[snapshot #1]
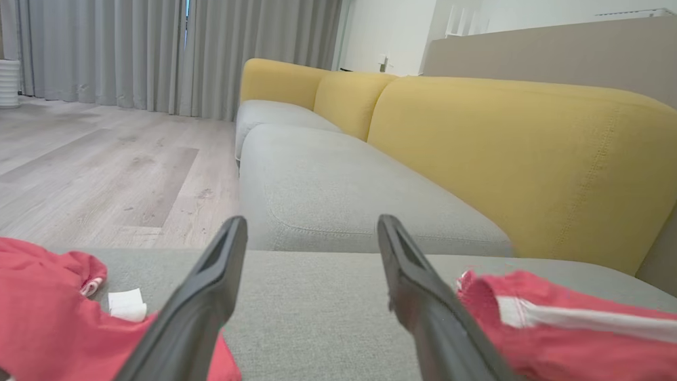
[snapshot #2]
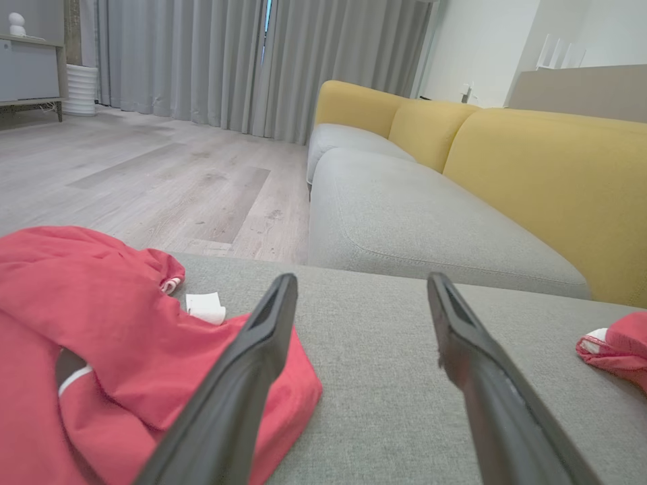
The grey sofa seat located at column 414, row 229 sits 0.63 m from the camera.
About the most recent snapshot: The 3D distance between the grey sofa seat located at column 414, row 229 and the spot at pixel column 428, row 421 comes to 0.46 m.
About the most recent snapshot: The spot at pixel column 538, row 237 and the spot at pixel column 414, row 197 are 0.38 m apart.
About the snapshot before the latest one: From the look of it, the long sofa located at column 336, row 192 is 0.71 m from the camera.
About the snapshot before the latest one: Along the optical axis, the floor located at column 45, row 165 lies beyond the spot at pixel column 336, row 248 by 0.82 m.
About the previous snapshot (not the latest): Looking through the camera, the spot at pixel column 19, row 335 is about 0.15 m away.
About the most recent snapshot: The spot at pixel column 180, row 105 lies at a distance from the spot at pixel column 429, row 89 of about 2.33 m.
